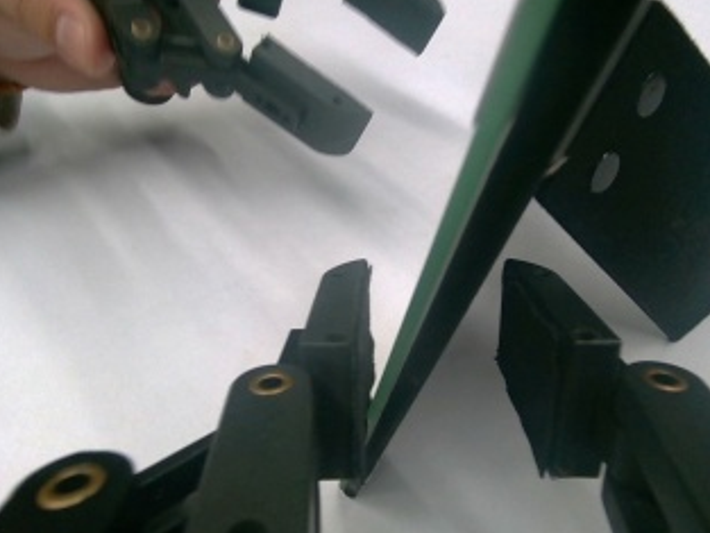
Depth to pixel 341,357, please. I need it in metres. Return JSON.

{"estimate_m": 0.073}

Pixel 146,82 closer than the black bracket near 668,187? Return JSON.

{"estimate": false}

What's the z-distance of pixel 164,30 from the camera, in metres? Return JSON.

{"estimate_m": 0.154}

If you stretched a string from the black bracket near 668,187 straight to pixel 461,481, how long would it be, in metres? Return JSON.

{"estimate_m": 0.101}

